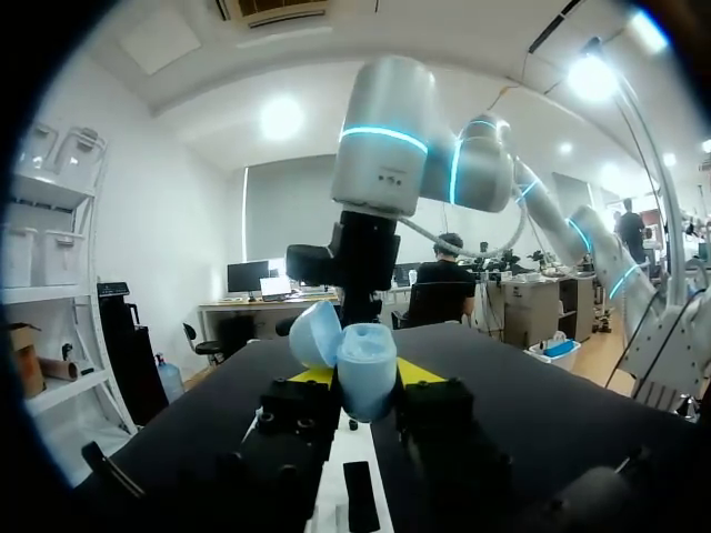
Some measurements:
The spot at pixel (x=543, y=170) appears at a camera distance of 2.71 m.
In camera coordinates, the spot at pixel (x=286, y=123) has a depth of 1.93 m.
In the depth comparison of the spot at pixel (x=499, y=327) and the spot at pixel (x=382, y=366), the closer one is the spot at pixel (x=382, y=366).
From the viewpoint, the spot at pixel (x=244, y=271) is farther than the spot at pixel (x=509, y=305) by approximately 0.70 m.
In camera coordinates, the spot at pixel (x=278, y=123) has a depth of 1.89 m.
